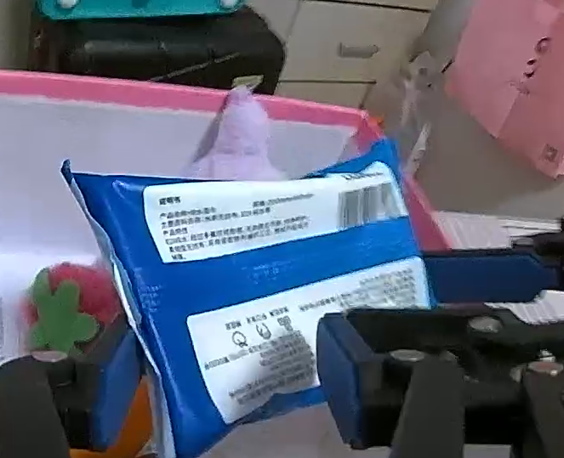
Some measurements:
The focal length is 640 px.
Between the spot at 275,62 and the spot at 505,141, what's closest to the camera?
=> spot at 275,62
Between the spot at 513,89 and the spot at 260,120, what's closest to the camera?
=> spot at 260,120
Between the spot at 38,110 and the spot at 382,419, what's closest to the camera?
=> spot at 382,419
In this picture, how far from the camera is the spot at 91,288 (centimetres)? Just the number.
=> 25.6
